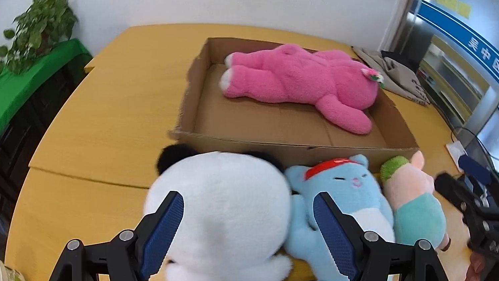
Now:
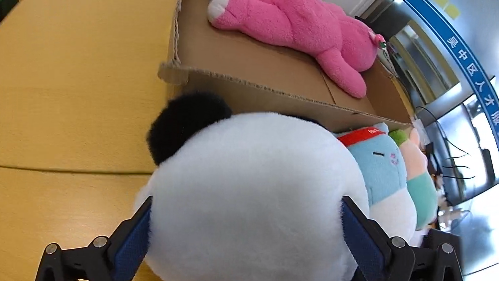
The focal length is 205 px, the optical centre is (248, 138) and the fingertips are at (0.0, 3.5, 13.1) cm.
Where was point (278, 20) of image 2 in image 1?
[271, 83]
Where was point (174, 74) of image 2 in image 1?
[174, 135]
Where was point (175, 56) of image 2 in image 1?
[179, 124]
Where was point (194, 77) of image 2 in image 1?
[182, 136]
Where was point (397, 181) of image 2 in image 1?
[358, 201]
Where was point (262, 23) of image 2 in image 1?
[259, 88]
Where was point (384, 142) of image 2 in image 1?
[348, 169]
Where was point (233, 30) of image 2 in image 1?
[240, 97]
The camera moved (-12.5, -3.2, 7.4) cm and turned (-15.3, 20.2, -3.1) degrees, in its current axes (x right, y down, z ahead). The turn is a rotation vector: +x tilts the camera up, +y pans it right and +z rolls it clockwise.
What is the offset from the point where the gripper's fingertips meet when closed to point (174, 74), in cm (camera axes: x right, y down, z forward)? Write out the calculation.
Same point in image 1: (174, 135)
Lens distortion: small
With the camera's turn undone = (174, 135) rotated by (15.3, -20.2, 3.1) degrees = (70, 63)
Parallax in x = 70 - 174 = -104 px
Pixels from centre = 70 - 248 = -178 px
Depth = (focal length · move right - pixels from centre · move ahead) / parallax = (205 · (-12.5) - (-178) · 7.4) / (-104) = (-2562.5 - (-1317.2)) / (-104) = -1245.3 / (-104) = 12.0 cm
Right of the camera ≈ -4.7 cm
Down from the camera ≈ -4.1 cm
From the fingertips = (right, down, depth) - fingertips = (-4.7, -4.1, 12.0) - (0.0, 3.5, 13.1) = (-4.7, -7.6, -1.1) cm
Would closing now pinch that exact spot? no
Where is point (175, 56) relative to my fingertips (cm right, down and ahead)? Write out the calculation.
Same point in image 1: (179, 124)
Lens distortion: significant, but it mostly cancels in the depth
With the camera's turn undone = (179, 124) rotated by (15.3, -20.2, 3.1) degrees = (77, 49)
Parallax in x = 77 - 175 = -98 px
Pixels from centre = 77 - 248 = -171 px
Depth = (focal length · move right - pixels from centre · move ahead) / parallax = (205 · (-12.5) - (-171) · 7.4) / (-98) = (-2562.5 - (-1265.4)) / (-98) = -1297.1 / (-98) = 13.2 cm
Right of the camera ≈ -5.3 cm
Down from the camera ≈ -6.0 cm
From the fingertips = (right, down, depth) - fingertips = (-5.3, -6.0, 13.2) - (0.0, 3.5, 13.1) = (-5.3, -9.5, 0.1) cm
Would closing now pinch that exact spot? no
